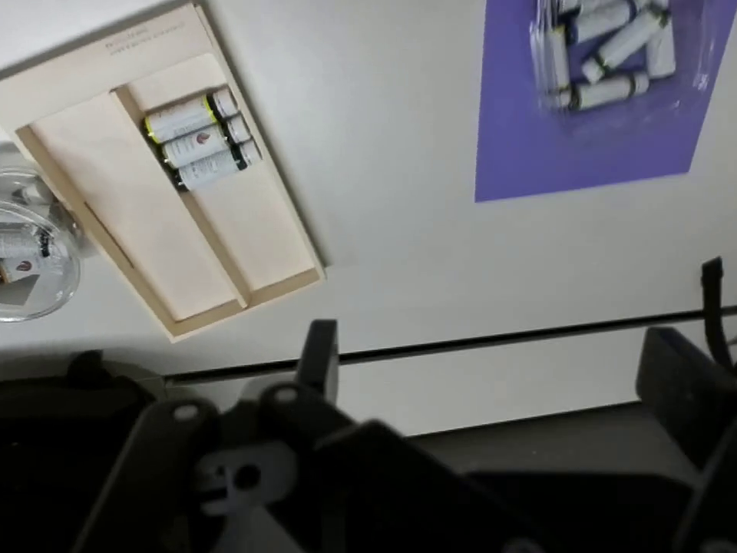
### how far between pixel column 571, row 45 and pixel column 144, row 368
Measure in mm. Format: JSON
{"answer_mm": 559}

### In this picture, how far from the camera is pixel column 719, row 75 (mm)? Format: JSON
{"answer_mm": 566}

### I need to know if pixel column 114, row 485 is closer than 44 mm to the camera. Format: JSON
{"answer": false}

